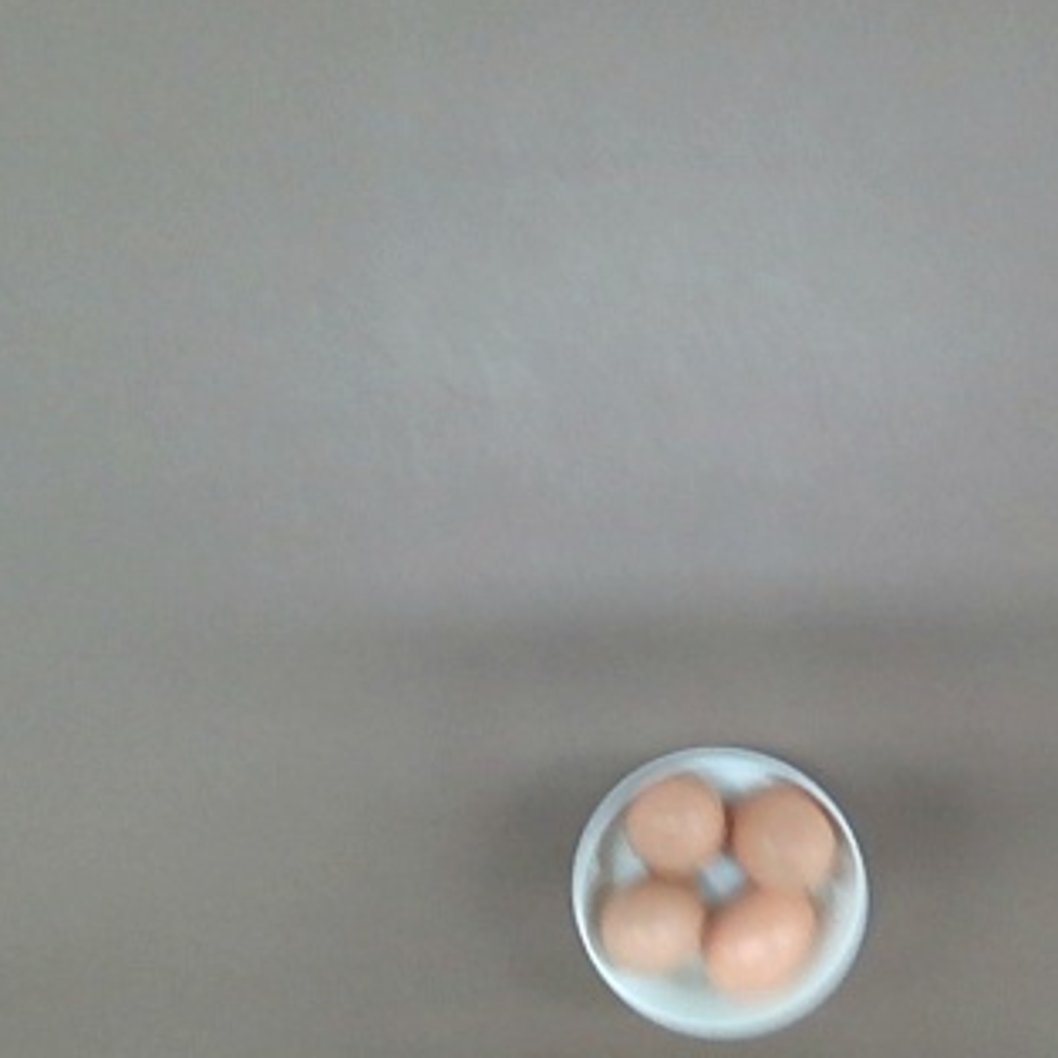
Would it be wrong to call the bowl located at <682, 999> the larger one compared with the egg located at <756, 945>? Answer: No.
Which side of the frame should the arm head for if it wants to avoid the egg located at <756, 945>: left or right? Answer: Left.
